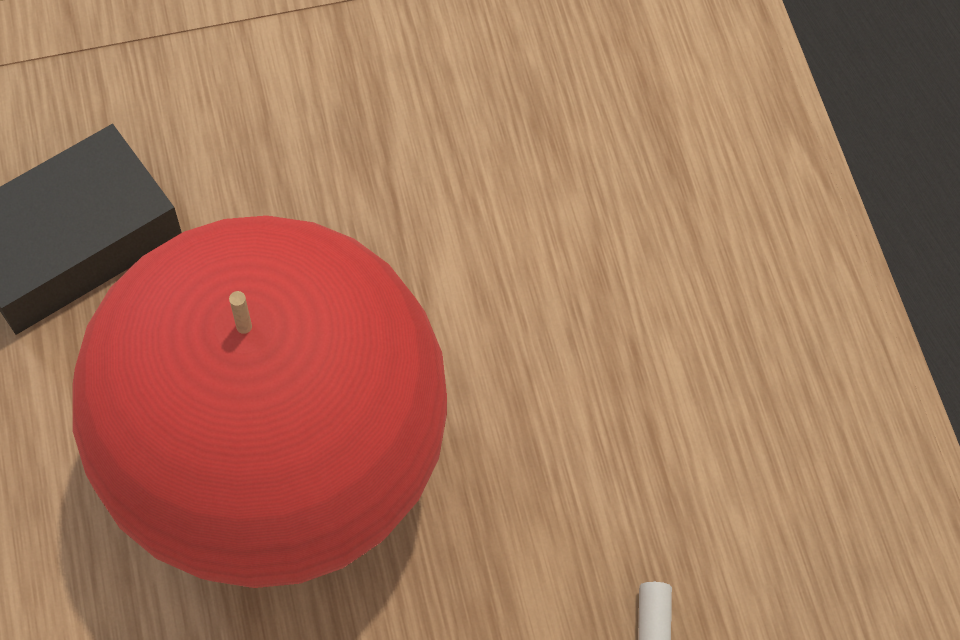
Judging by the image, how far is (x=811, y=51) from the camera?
2.122 m

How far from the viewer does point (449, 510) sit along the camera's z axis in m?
0.317

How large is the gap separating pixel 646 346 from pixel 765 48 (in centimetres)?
7.8

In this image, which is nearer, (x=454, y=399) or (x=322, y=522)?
(x=322, y=522)

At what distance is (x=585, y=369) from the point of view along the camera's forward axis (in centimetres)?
33.0

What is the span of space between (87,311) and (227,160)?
0.144 feet

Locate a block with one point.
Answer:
(77, 226)

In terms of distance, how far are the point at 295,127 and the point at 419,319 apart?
8.4 cm

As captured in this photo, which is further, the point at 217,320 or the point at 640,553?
the point at 640,553

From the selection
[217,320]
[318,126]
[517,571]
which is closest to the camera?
[217,320]

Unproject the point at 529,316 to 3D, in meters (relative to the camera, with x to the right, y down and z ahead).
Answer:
(0.010, -0.001, 0.335)

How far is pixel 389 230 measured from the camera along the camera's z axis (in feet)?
1.124

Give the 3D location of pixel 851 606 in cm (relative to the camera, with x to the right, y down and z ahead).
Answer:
(6.9, 5.4, 31.0)

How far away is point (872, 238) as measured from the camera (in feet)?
1.130

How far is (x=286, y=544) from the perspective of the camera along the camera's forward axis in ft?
0.886

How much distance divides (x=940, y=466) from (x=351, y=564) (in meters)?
0.116

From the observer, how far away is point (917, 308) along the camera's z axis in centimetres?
196.5

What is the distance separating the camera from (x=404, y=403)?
0.897ft
